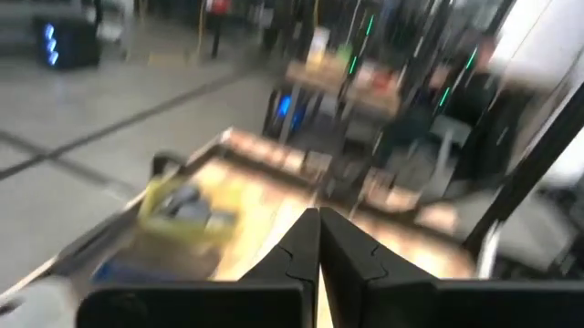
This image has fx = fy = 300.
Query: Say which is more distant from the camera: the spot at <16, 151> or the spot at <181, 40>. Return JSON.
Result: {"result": "spot at <181, 40>"}
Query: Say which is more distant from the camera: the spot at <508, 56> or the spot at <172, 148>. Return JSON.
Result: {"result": "spot at <508, 56>"}
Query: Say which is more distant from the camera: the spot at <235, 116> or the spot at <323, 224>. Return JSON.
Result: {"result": "spot at <235, 116>"}
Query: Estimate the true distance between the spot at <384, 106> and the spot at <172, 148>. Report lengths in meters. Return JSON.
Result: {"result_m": 1.64}
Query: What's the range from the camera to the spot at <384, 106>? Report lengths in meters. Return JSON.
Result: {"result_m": 1.85}
